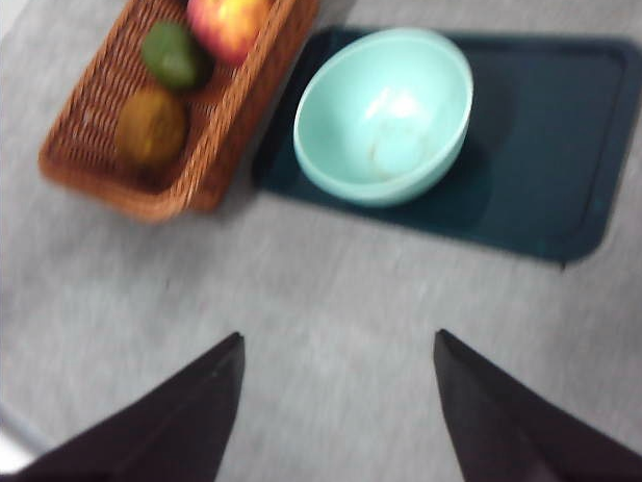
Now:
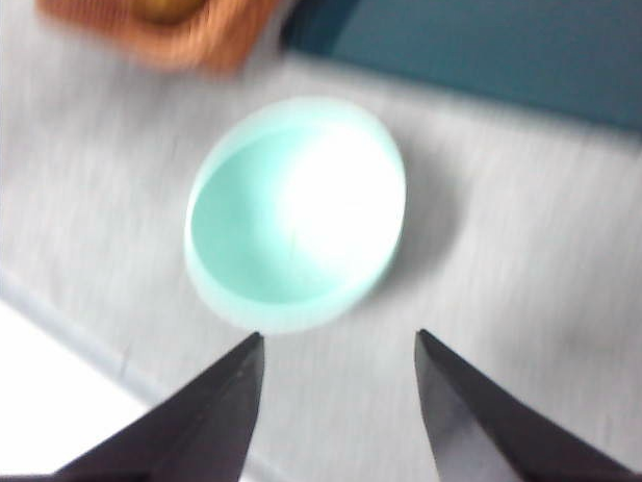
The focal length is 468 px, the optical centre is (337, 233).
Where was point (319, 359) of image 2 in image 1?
out of view
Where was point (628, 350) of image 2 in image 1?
hidden
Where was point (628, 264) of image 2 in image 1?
[564, 381]
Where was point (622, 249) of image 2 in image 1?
[557, 366]
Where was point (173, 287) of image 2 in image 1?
hidden
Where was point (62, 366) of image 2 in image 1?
out of view
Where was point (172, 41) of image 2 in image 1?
[155, 208]
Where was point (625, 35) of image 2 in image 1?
[541, 165]
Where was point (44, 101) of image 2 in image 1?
[51, 249]
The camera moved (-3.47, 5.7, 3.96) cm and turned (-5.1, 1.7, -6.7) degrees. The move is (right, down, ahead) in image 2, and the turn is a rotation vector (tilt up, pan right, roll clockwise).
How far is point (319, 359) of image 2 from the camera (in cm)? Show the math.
Same point in image 1: out of view, so can't triangulate
Depth by eye ≈ 26.4 cm
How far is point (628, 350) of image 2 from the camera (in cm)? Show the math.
Same point in image 1: hidden, so can't triangulate
Depth by eye ≈ 22.1 cm
